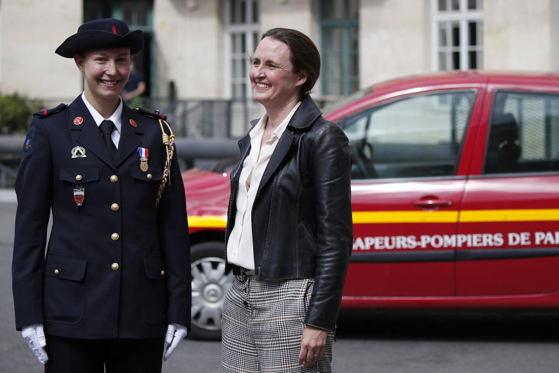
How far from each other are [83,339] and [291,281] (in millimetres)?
740

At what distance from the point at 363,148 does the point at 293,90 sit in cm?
306

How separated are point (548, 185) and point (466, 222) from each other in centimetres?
60

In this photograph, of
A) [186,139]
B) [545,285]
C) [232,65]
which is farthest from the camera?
[232,65]

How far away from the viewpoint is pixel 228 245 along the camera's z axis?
3.42 m

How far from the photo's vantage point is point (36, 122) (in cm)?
320

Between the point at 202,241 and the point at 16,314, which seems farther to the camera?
the point at 202,241

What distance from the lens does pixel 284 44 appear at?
3277mm

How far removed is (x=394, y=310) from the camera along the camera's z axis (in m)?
6.91

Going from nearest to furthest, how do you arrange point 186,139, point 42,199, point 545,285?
point 42,199
point 545,285
point 186,139

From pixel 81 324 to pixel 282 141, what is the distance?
3.07 ft

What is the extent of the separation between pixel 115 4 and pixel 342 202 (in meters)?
20.0

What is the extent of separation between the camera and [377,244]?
6.08m

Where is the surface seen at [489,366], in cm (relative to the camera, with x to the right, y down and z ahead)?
(133, 114, 583)

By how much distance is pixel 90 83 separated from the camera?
3.20m

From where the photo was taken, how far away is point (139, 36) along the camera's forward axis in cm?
332

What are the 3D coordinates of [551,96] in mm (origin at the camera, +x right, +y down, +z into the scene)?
(1868, -615, 6322)

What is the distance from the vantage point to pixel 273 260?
126 inches

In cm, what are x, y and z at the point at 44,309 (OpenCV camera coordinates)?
(-80, 42, 313)

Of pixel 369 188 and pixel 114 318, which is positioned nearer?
pixel 114 318

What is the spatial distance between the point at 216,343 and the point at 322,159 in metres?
3.55

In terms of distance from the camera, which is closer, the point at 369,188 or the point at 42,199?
the point at 42,199

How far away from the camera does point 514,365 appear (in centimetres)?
585
